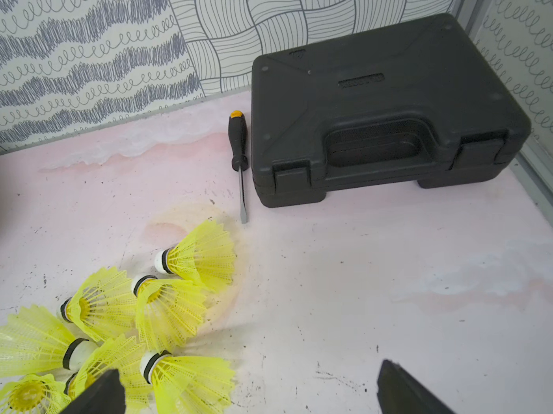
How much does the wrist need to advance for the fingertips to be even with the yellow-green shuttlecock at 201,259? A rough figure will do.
About 14 centimeters, forward only.
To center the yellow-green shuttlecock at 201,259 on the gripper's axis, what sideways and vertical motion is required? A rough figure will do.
Move the gripper 4 centimeters to the left and 4 centimeters down.
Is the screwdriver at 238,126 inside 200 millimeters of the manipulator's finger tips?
no
